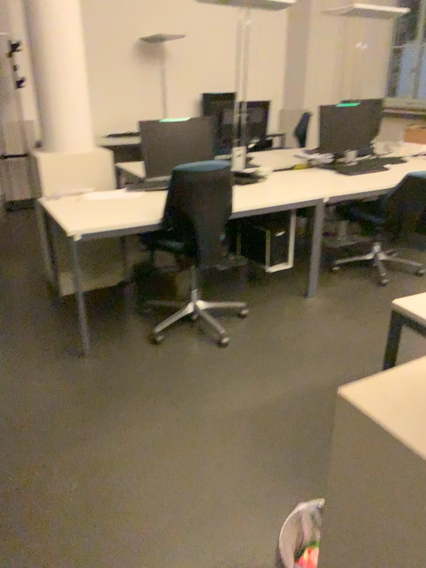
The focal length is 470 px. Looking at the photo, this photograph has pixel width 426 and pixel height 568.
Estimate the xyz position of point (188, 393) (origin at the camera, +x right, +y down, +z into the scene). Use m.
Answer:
(-0.12, 0.56, 2.32)

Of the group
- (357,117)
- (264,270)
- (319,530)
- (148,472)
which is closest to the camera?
(319,530)

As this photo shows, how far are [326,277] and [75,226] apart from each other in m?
2.01

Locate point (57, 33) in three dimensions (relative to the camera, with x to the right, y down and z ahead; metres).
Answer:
(-0.94, -1.49, 2.88)

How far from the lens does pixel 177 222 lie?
263 centimetres

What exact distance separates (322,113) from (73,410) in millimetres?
2916

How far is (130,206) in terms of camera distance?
284cm

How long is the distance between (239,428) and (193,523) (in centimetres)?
52

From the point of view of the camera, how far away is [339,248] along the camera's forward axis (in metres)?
4.09

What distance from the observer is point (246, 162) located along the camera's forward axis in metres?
3.81

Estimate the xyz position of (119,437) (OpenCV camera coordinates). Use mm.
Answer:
(-395, 683, 2027)

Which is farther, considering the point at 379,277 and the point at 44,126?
the point at 379,277

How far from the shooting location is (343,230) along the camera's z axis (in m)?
4.32

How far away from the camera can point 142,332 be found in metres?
2.88

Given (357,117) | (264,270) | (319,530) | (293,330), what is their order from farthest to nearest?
(357,117), (264,270), (293,330), (319,530)

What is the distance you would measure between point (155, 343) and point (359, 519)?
2.09 metres

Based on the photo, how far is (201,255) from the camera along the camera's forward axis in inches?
103

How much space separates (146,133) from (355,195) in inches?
57.2

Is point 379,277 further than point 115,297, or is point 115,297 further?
point 379,277

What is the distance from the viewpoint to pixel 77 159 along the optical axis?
313 centimetres

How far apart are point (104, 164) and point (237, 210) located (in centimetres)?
104

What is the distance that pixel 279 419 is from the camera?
6.97 feet

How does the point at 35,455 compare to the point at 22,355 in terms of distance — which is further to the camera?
the point at 22,355
